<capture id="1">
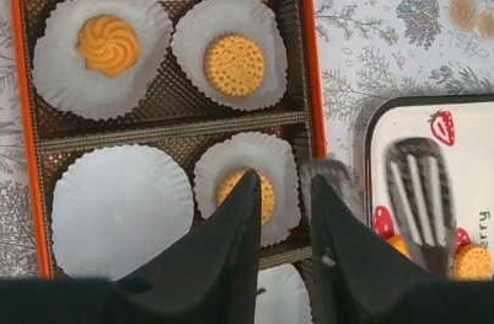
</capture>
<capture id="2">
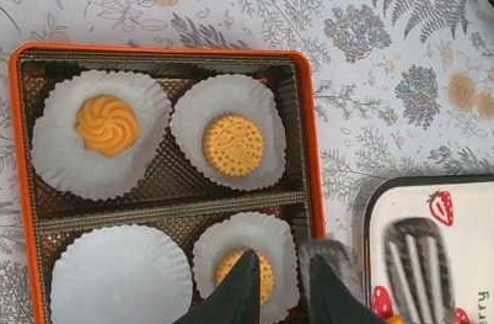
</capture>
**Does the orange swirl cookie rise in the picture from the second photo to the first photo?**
yes

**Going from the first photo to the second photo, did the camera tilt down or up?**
up

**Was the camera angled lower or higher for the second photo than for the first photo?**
higher

